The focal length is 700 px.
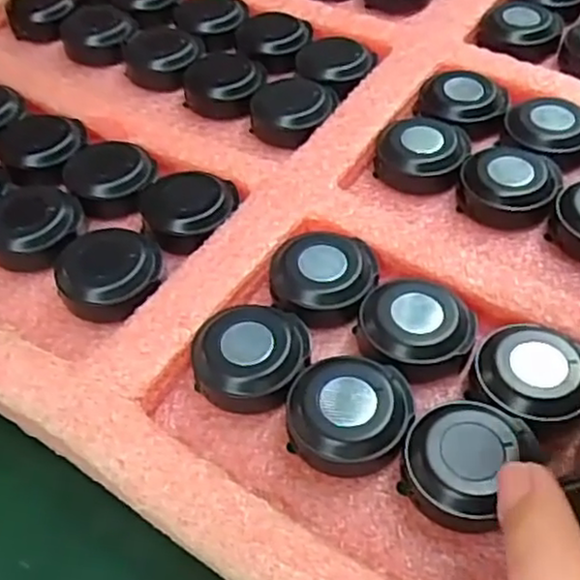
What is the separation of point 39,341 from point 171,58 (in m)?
0.127

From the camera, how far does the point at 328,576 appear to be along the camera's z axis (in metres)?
0.142

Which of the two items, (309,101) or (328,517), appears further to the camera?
(309,101)

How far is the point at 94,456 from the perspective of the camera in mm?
162

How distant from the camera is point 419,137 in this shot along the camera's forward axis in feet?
0.777

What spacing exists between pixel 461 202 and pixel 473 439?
9.2 cm

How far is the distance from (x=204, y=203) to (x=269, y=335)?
0.179 feet

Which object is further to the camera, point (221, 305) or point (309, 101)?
point (309, 101)

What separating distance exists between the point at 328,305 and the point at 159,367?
4.9 centimetres

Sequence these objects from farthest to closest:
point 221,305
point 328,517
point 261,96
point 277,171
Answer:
point 261,96
point 277,171
point 221,305
point 328,517

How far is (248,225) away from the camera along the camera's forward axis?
21.3 centimetres

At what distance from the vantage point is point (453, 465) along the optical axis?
0.159m

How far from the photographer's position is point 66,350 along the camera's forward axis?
0.647 ft

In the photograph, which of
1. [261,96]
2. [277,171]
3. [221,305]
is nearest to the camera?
[221,305]

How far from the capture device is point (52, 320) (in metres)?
0.203

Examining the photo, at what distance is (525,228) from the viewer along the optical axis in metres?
0.224

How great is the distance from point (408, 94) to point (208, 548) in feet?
0.579

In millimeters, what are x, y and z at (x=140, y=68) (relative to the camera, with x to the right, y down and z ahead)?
(-57, -85, 270)

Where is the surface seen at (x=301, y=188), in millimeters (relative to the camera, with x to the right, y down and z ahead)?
(4, -32, 223)

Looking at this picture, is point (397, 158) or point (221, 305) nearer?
point (221, 305)

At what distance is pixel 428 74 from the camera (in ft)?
0.858

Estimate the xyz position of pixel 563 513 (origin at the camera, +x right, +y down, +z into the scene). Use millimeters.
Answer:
(49, 40, 127)

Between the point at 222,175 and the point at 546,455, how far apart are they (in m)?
0.128
